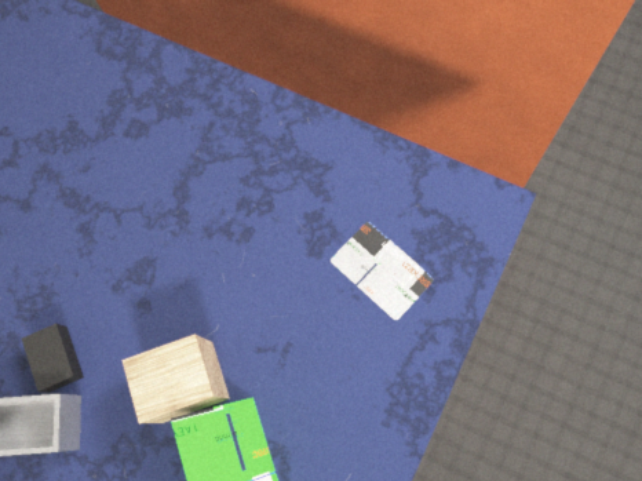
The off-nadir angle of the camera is 15 deg.
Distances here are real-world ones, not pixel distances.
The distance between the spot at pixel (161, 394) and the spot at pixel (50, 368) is 0.126 metres.
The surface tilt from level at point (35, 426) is 0 deg.
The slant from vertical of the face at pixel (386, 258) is 90 deg.
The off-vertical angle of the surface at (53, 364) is 90 deg.
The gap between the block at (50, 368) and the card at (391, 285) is 0.255 metres.
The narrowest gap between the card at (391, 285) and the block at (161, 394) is 0.135 metres.
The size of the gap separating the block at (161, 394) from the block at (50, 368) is 0.060 metres.
